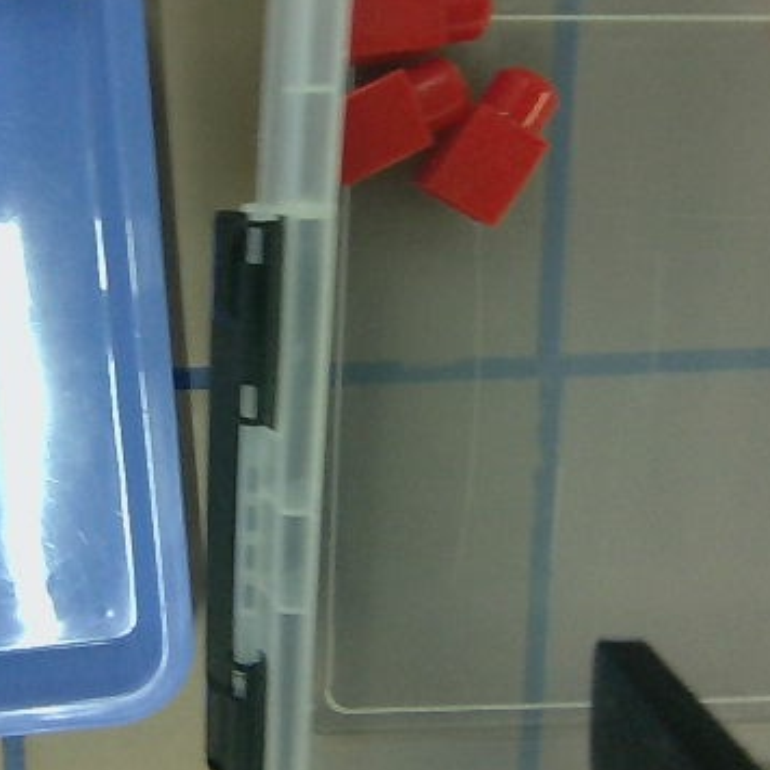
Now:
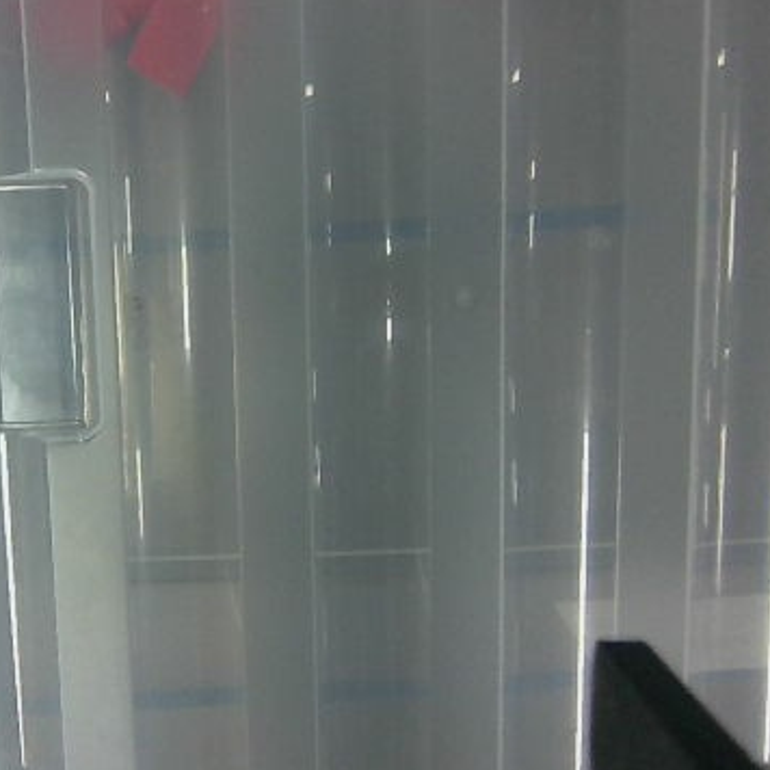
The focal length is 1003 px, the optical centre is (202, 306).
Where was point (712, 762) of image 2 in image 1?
on the gripper
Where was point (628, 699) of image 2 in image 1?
on the gripper
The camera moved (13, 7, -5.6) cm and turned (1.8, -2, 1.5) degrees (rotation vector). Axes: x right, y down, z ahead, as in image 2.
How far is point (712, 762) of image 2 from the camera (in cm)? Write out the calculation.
In image 1: it moves with the camera, so can't triangulate
Depth by eye ≈ 11.1 cm
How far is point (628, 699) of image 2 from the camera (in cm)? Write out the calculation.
In image 1: it moves with the camera, so can't triangulate
Depth by eye ≈ 13.2 cm
